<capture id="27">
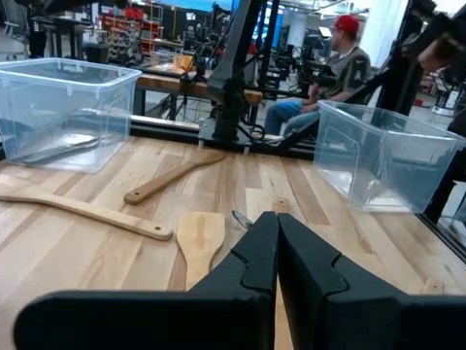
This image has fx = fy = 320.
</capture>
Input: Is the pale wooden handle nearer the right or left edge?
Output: left
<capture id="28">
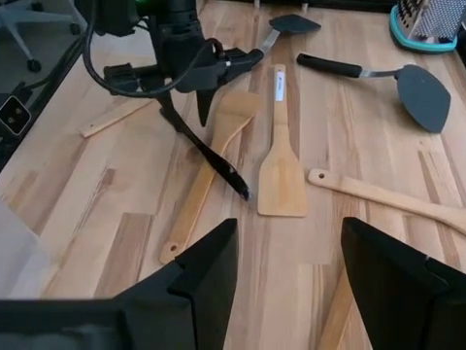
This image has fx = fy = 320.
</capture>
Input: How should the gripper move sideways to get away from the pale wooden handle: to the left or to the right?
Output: left
